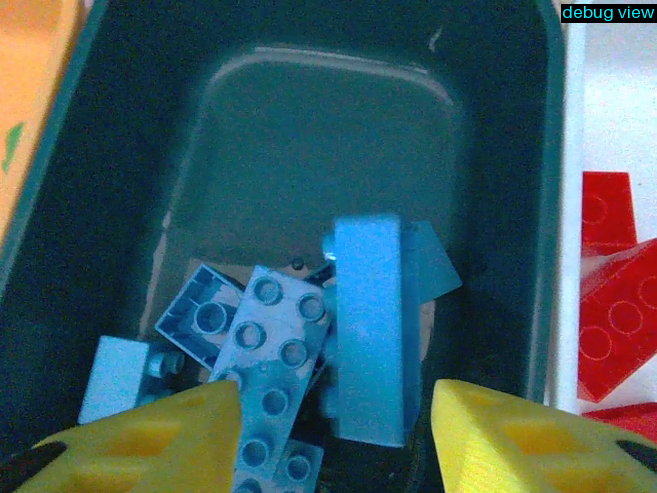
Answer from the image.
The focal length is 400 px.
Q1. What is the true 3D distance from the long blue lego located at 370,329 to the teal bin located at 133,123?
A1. approximately 0.13 m

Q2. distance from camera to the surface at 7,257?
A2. approximately 0.12 m

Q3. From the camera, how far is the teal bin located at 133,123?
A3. approximately 0.17 m

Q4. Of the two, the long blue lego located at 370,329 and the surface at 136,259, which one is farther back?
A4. the surface at 136,259

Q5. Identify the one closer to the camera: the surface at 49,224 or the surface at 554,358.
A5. the surface at 554,358

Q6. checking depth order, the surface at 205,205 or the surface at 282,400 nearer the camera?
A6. the surface at 282,400

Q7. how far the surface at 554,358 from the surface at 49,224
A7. approximately 0.16 m

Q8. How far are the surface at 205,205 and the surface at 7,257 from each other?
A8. approximately 0.08 m

